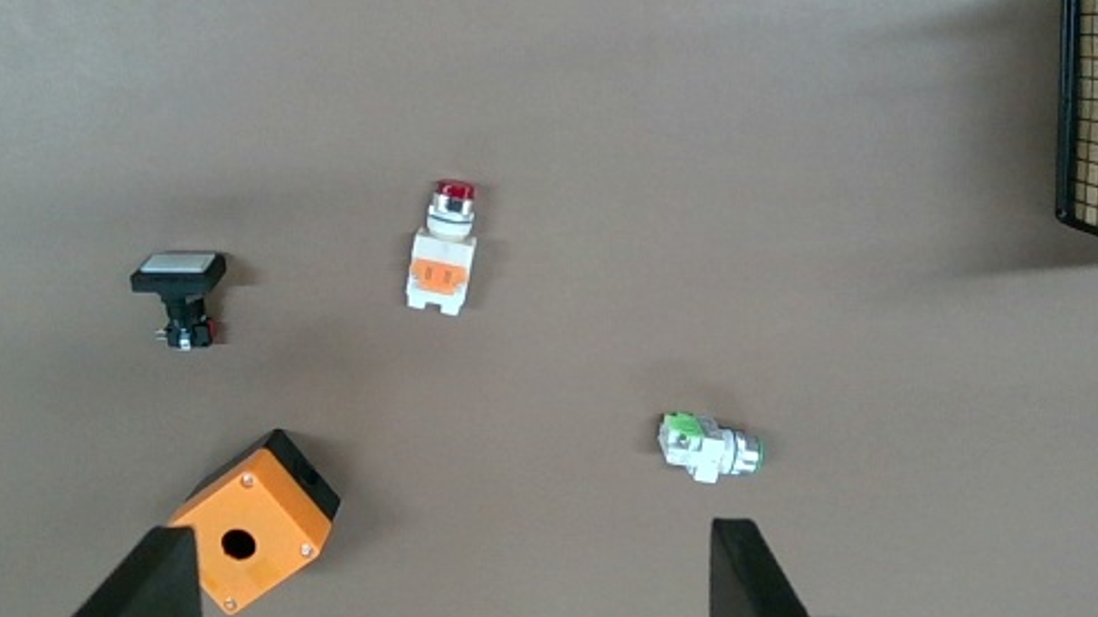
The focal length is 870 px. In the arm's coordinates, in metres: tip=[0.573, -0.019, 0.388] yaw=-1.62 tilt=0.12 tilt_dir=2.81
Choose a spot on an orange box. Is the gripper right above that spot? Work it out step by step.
Orange box: at (262, 517)
Where the gripper would land: (519, 186)
Gap right in the picture ≈ -0.161 m
Gap up in the picture ≈ -0.194 m
Picture right, in the arm's axes = (cos(yaw), sin(yaw)) = (cos(-1.62), sin(-1.62)) = (-0.049, -0.999)
Picture up, in the arm's axes = (-sin(yaw), cos(yaw)) = (0.999, -0.049)
Move = gap right × picture right + gap up × picture up = -0.161 × (-0.049, -0.999) + (-0.194) × (0.999, -0.049) = (-0.186, 0.170) m
Goal = tip + move = (0.573, -0.019) + (-0.186, 0.170) = (0.387, 0.151) m
Distance to move = √((-0.186)² + 0.170²) = 0.252 m
Lined up (within 0.02 m)? 0.252 ≥ 0.02, so no
